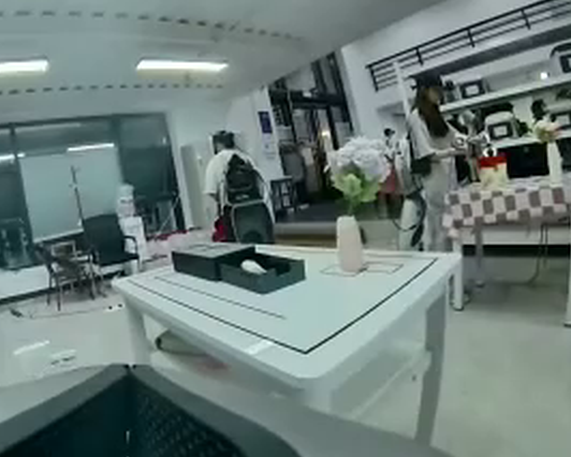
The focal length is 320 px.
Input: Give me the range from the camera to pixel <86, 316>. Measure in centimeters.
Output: 269.9
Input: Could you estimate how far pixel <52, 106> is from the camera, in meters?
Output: 3.510
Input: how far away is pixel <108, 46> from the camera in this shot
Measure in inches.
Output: 116.8
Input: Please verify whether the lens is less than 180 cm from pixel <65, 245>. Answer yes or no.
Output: no
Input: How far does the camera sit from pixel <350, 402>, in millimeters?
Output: 659
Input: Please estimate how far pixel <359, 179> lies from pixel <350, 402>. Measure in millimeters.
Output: 460
